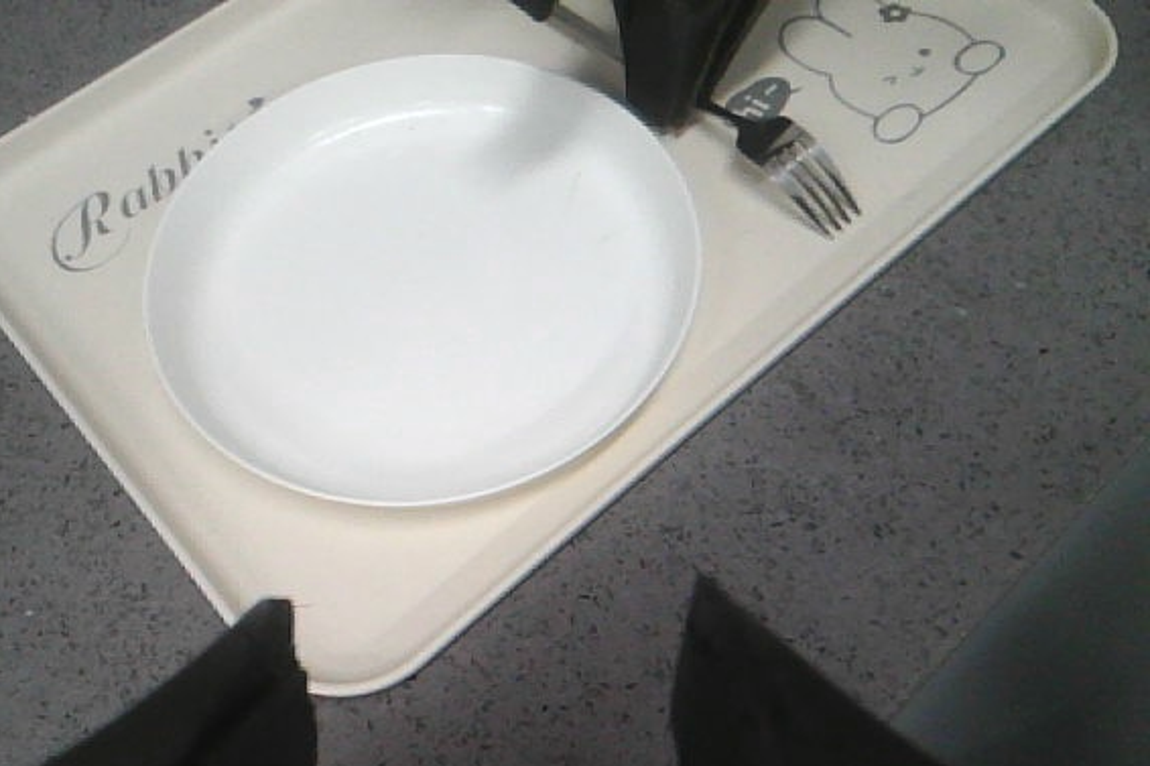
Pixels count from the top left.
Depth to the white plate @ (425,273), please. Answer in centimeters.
34.8 cm
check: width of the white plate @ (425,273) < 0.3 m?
yes
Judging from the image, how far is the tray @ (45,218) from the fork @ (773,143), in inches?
10.5 in
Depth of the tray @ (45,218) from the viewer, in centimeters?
37.7 cm
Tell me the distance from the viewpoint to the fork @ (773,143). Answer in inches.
13.5 in
